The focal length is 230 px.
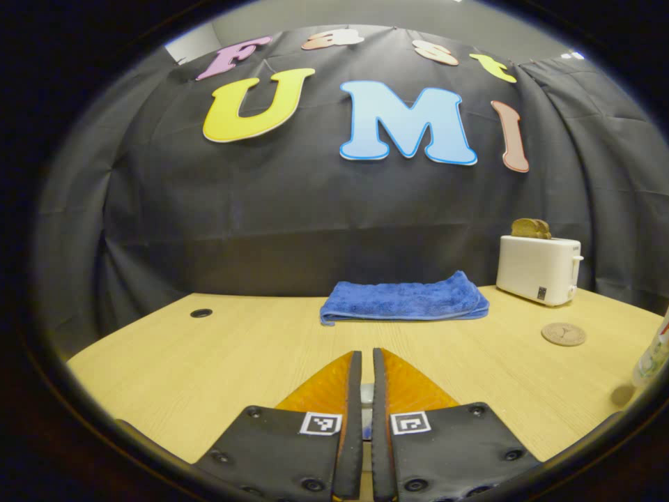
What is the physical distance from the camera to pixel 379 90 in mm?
472

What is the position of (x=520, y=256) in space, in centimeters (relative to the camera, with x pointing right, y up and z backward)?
(45.7, -1.3, -41.1)

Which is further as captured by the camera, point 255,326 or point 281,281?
point 281,281

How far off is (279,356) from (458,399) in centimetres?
26.8

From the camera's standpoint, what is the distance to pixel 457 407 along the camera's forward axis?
55mm

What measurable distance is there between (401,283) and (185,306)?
0.618 meters

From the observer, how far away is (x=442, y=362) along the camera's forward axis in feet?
0.827

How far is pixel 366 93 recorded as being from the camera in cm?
47.6

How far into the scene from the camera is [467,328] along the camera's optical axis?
33.6 cm

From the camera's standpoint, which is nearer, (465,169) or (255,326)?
(255,326)

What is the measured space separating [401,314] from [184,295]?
0.695 metres

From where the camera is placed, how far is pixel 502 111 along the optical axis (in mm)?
444

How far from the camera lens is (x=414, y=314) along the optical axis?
0.410 meters

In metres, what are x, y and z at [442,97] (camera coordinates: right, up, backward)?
(0.306, 0.533, -0.460)

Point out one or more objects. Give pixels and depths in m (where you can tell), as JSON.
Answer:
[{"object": "coaster", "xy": [563, 334]}, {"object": "wooden table", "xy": [229, 355], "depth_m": 0.305}, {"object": "folded blue towel", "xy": [405, 300], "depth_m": 0.447}]

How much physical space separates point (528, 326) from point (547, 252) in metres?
0.191

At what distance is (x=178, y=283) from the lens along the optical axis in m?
0.614

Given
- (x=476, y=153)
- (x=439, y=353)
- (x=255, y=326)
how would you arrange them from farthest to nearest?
(x=476, y=153) → (x=255, y=326) → (x=439, y=353)
